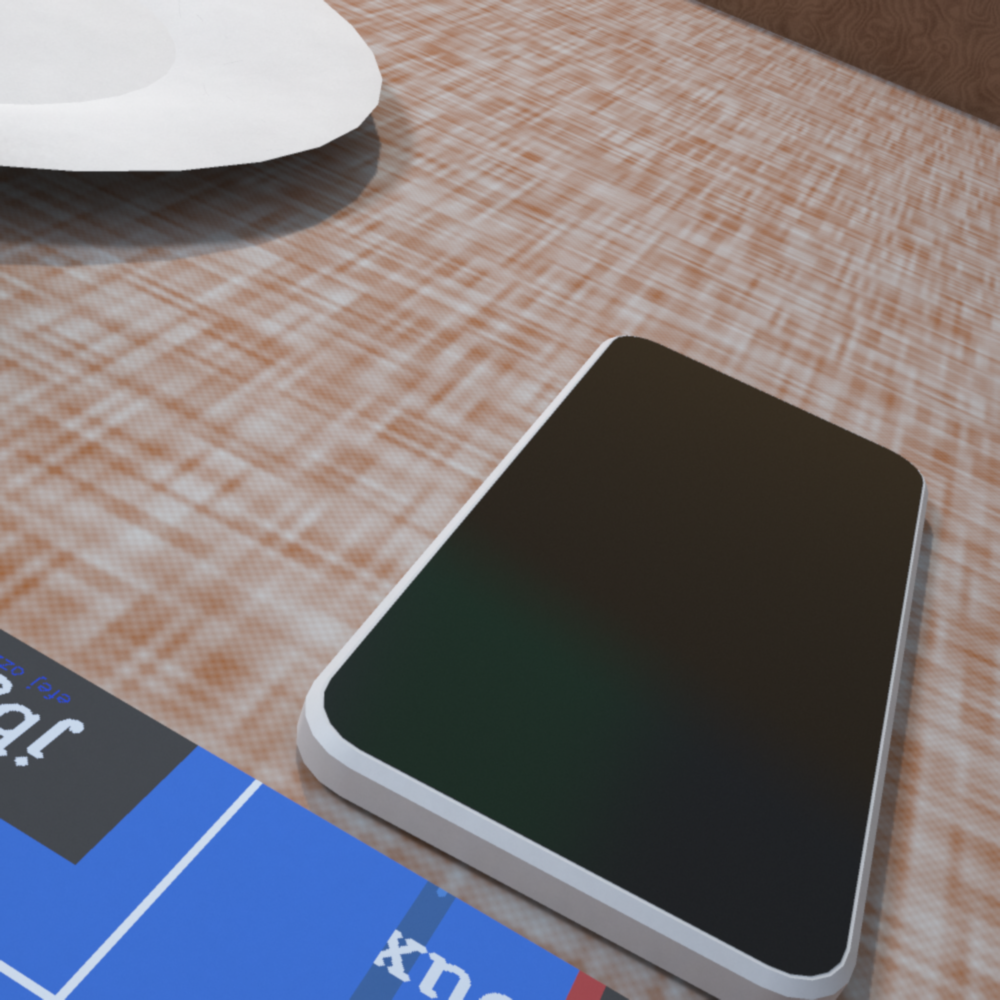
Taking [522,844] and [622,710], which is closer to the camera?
[522,844]

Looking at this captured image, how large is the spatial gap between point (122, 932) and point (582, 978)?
0.038 meters

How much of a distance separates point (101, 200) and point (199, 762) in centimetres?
19.2

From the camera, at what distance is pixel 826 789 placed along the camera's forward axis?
17.9cm

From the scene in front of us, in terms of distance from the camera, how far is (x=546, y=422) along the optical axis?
24.0 cm

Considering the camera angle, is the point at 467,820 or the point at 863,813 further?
the point at 863,813

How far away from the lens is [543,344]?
0.940 feet

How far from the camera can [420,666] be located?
0.174m

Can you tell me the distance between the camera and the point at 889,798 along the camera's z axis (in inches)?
7.68

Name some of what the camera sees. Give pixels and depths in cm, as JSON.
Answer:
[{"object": "phone", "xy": [651, 674], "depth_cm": 18.8}]

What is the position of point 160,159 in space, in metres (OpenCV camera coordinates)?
(-0.071, -0.071, 0.269)

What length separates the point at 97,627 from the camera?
17.3 cm

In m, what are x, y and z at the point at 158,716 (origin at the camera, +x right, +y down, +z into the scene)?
(-0.043, 0.027, 0.163)

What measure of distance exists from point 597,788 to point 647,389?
117mm

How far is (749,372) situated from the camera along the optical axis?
1.015 ft

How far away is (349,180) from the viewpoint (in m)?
0.330

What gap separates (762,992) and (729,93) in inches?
17.91

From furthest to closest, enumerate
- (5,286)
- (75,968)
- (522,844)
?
(5,286)
(522,844)
(75,968)
